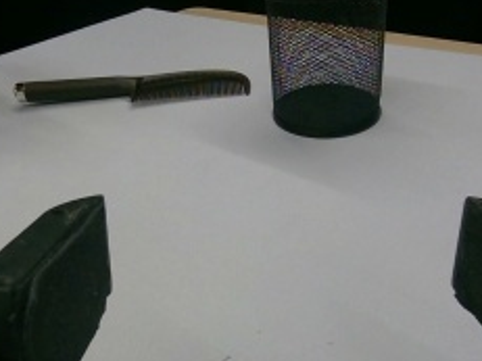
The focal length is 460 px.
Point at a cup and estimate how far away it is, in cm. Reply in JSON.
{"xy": [326, 1], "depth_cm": 26.5}
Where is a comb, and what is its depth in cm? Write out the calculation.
Location: (197, 82)
Edges: (18, 96), (247, 81)
Size in pixels = sqrt((247 - 18)^2 + (96 - 81)^2) = 229 px
Actual size: about 21.1 cm
Depth = focal length * actual size / size in pixels = 460 * 21.1 / 229 = 42.4 cm
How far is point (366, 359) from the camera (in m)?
0.18
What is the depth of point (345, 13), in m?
0.27
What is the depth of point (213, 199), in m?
0.28
